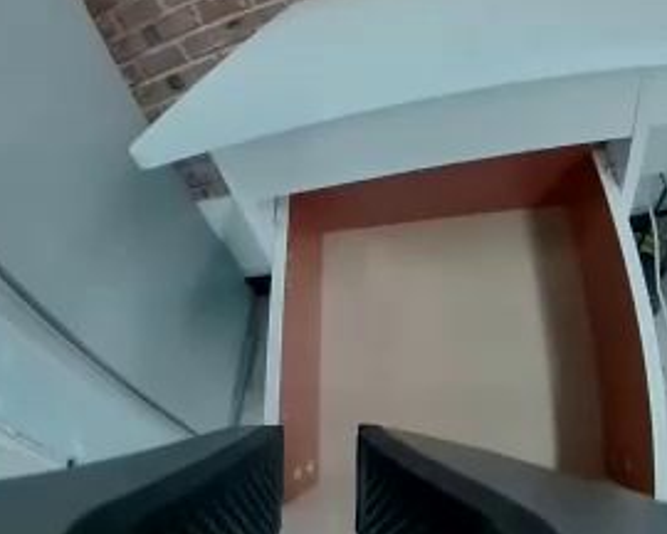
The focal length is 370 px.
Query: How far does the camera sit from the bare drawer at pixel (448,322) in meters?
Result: 0.361 m
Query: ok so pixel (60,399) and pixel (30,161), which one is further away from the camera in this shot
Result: pixel (60,399)
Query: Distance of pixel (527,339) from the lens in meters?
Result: 0.336 m
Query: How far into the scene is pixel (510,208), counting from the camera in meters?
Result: 0.380 m
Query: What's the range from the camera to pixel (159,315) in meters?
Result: 0.698 m
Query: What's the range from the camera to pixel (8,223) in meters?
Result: 0.402 m
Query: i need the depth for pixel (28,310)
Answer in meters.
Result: 0.414 m
